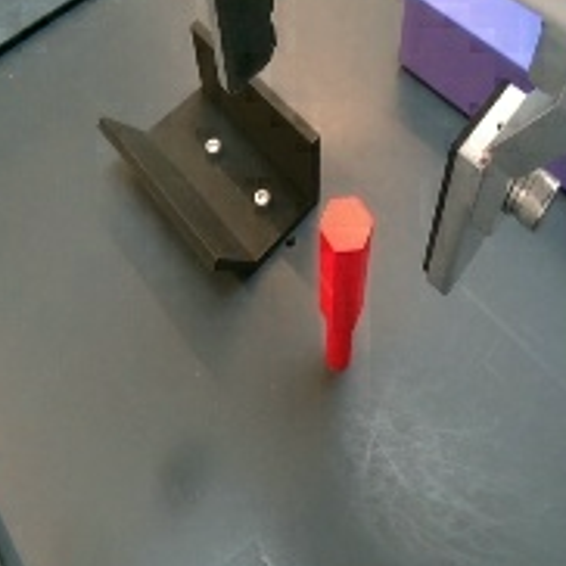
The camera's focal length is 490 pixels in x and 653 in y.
### For this image, determine the depth of pixel (200,150). Use centimeters. Tell me briefly.
Along the camera's viewing axis, pixel (200,150) is 34.4 centimetres out.

### From this vantage point, how far off is pixel (237,359), in centimeters? Tell me briefly.
By my estimate, pixel (237,359) is 28.8 centimetres from the camera.

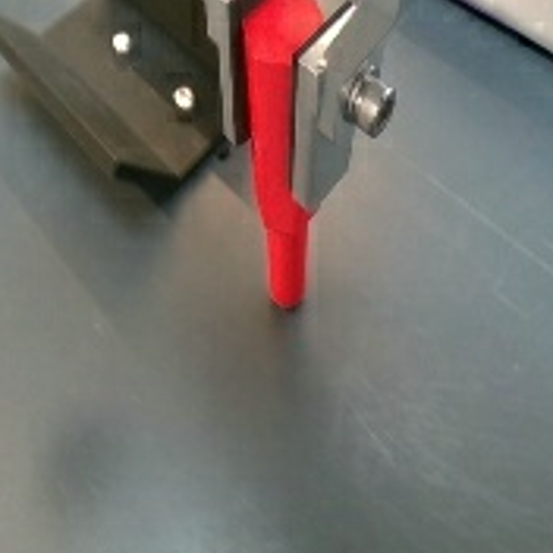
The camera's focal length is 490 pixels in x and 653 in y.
### For this image, determine the depth of pixel (149,161). Use centimeters. Tell me briefly.
Along the camera's viewing axis, pixel (149,161) is 21.5 centimetres out.

### From this vantage point, how far off is pixel (391,425), in centimeters? Tell me briefly.
By my estimate, pixel (391,425) is 18.8 centimetres from the camera.

